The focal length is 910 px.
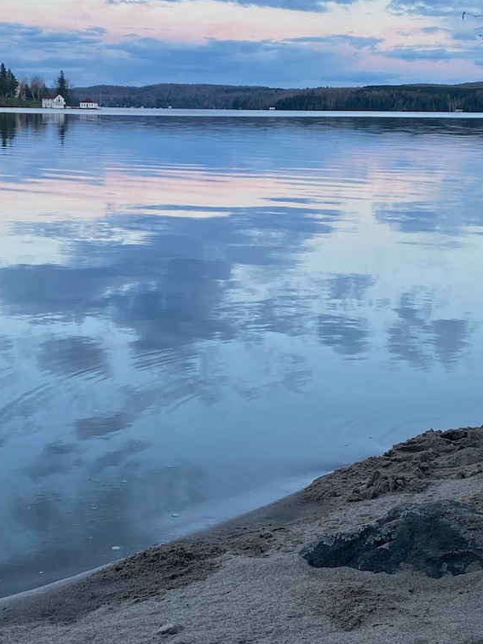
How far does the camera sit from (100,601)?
487 cm

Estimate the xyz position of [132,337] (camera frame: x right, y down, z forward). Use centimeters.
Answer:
(-125, 18, 1031)

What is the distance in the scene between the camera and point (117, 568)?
526 centimetres

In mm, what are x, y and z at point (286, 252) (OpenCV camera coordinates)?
(766, -1215, 16104)

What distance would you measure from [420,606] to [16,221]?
615 inches

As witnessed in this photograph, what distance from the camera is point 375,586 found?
14.8ft

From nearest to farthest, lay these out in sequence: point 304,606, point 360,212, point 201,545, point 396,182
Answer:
point 304,606, point 201,545, point 360,212, point 396,182

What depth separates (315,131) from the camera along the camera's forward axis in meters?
75.6

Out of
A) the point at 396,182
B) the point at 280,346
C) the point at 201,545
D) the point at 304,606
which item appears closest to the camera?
the point at 304,606

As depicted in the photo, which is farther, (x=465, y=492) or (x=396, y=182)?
(x=396, y=182)

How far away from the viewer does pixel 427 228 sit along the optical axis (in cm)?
1913

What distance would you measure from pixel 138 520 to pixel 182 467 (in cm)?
92

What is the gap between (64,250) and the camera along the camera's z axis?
50.6ft

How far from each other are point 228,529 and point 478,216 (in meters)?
16.6

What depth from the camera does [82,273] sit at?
13620 millimetres

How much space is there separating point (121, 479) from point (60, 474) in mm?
451

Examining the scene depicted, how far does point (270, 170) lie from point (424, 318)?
23585 millimetres

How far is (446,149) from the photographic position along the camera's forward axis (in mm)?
48109

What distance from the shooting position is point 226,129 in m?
75.9

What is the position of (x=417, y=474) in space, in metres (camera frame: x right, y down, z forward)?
(1.22, 1.07, 6.53)

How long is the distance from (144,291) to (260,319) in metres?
2.08

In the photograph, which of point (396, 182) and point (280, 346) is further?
point (396, 182)

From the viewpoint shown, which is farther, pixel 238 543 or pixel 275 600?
pixel 238 543
